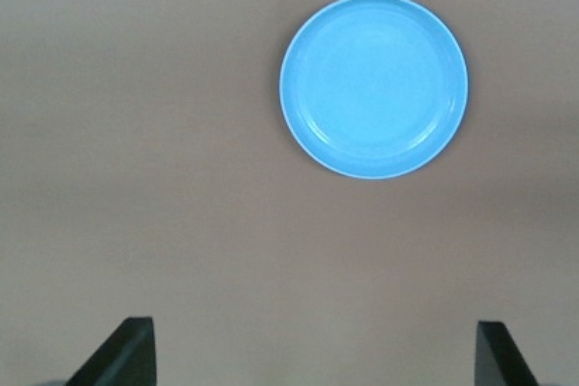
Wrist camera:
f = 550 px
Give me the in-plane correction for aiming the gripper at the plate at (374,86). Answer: right 1.3 inches, up 2.4 inches
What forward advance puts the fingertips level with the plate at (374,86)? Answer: 17.1 inches
